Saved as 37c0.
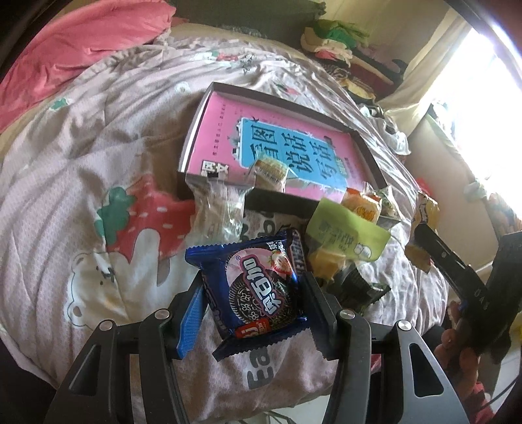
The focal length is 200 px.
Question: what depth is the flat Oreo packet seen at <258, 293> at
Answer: Roughly 10.0 centimetres.

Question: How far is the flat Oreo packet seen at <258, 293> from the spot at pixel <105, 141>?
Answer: Roughly 23.8 centimetres.

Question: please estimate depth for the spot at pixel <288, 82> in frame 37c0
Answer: Roughly 49.0 centimetres.

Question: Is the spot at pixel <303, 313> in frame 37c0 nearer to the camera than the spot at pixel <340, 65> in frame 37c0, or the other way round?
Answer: The spot at pixel <303, 313> in frame 37c0.

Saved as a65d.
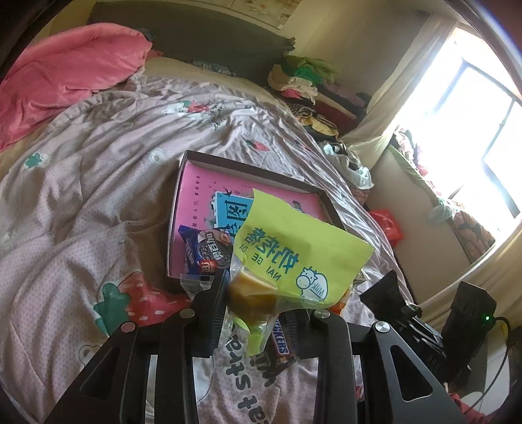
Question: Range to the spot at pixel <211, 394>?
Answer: Roughly 13.6 centimetres.

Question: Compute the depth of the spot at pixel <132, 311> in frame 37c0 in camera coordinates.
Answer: Roughly 12.0 centimetres.

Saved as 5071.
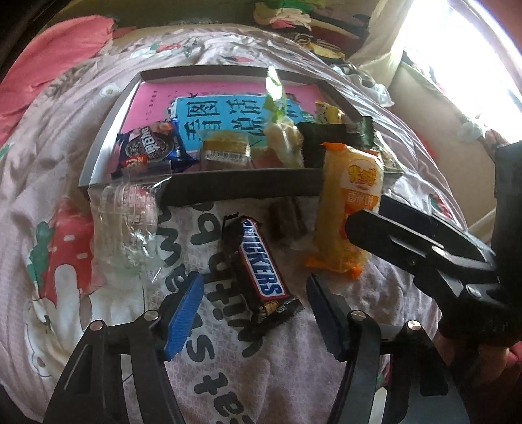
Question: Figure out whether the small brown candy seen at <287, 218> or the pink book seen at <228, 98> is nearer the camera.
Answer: The small brown candy.

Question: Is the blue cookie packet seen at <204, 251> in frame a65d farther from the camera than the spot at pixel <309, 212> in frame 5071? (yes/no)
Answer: Yes.

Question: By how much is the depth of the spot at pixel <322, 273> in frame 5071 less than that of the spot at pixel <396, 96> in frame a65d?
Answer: 103.4 centimetres.

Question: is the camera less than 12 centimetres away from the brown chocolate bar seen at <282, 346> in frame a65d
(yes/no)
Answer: No.

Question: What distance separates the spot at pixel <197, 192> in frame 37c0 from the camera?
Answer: Roughly 14.6 centimetres.

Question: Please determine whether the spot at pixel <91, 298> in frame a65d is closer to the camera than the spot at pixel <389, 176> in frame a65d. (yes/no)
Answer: Yes.

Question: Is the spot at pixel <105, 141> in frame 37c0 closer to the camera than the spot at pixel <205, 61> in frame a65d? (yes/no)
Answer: Yes.

